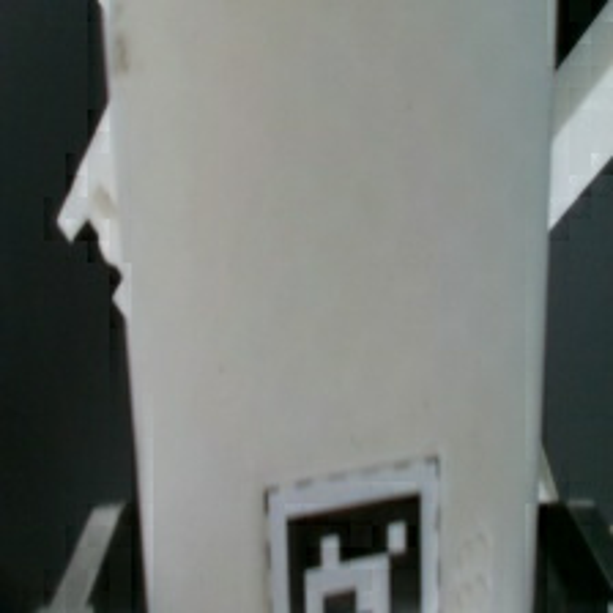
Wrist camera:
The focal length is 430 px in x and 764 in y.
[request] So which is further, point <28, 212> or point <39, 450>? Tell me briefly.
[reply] That would be point <39, 450>.
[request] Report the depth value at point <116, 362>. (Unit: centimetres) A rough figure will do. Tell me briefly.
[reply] 28 cm, roughly.
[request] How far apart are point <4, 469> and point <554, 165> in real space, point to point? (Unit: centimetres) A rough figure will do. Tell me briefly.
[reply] Roughly 37 cm.
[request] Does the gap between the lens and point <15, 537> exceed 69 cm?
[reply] No
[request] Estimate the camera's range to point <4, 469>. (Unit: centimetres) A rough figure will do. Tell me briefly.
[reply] Depth: 31 cm.
